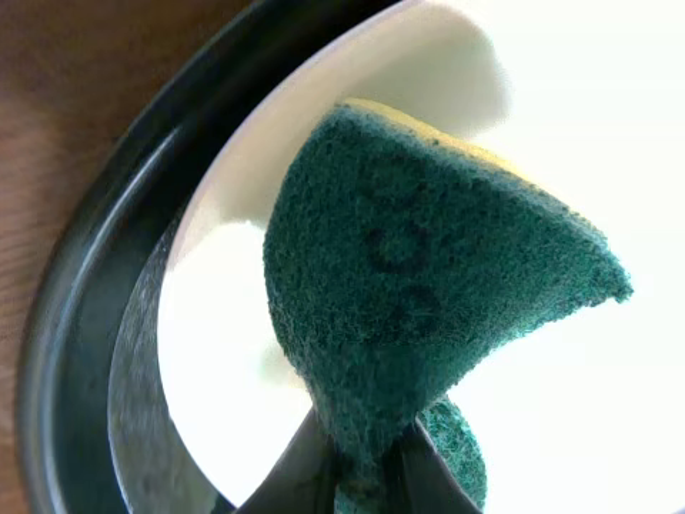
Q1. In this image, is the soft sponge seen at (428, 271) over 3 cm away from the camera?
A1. Yep

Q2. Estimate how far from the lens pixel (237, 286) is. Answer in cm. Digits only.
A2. 11.4

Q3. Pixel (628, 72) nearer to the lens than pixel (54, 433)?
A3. Yep

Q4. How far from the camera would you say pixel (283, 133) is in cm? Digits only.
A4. 9.8

